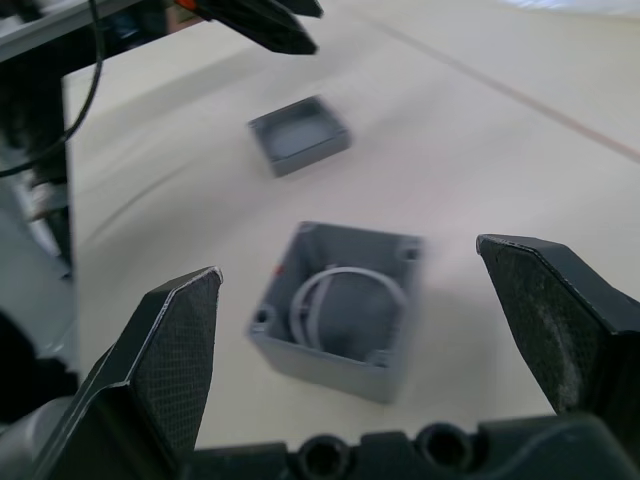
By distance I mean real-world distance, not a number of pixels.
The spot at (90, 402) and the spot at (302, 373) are 5 inches apart.
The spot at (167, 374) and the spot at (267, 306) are 4 inches apart.
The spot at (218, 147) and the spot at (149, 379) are 13 inches apart.
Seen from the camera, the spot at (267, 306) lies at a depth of 7 inches.
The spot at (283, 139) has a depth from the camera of 14 inches.
